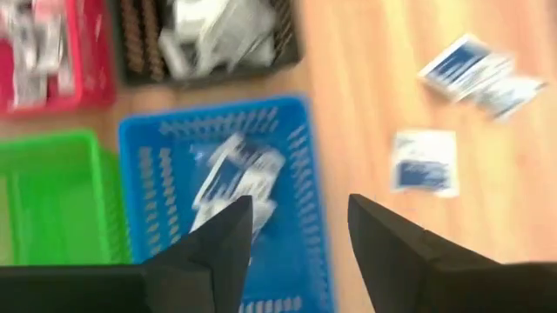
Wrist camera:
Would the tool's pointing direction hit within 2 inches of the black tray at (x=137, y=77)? No
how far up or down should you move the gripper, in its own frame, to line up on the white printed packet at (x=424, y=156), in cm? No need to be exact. Down by 2 centimeters
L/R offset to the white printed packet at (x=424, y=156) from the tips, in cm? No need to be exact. Right by 10 centimeters
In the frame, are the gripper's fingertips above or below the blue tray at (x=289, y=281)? Above
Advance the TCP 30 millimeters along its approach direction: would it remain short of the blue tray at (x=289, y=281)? Yes
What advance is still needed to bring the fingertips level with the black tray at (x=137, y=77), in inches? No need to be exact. 4 inches
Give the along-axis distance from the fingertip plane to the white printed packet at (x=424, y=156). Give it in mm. 112 millimeters
